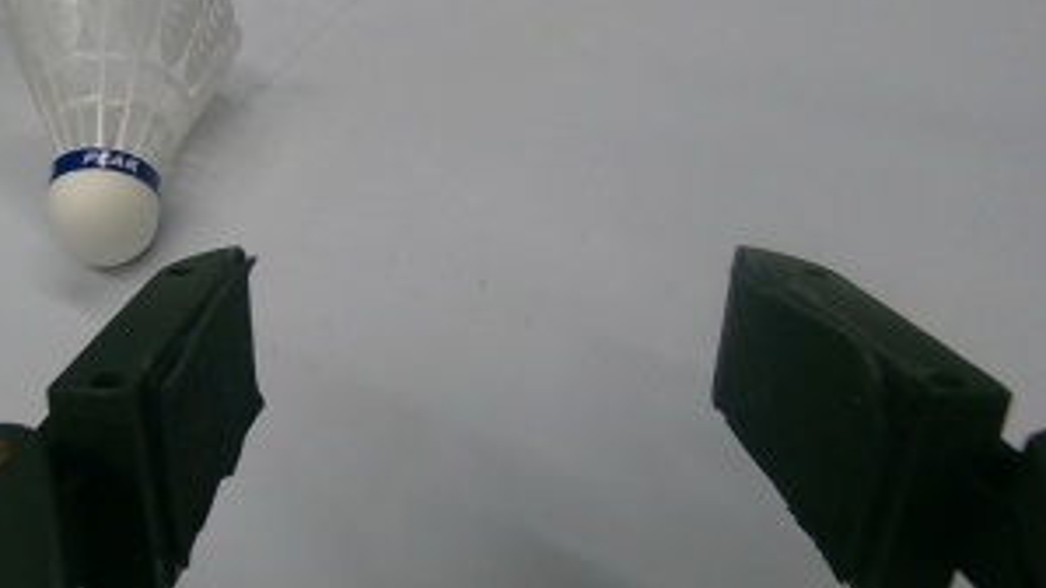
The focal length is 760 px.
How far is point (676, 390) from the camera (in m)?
0.15
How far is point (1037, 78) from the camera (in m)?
0.20
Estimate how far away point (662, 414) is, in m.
0.14
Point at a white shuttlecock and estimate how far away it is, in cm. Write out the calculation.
Location: (120, 15)
Endpoints: (40, 107), (225, 68)
Size in the image = sqrt((225 - 40)^2 + (107 - 68)^2) = 189 px
Actual size ≈ 4.8 cm
Depth = focal length * actual size / size in the image = 760 * 4.8 / 189 = 19.3 cm
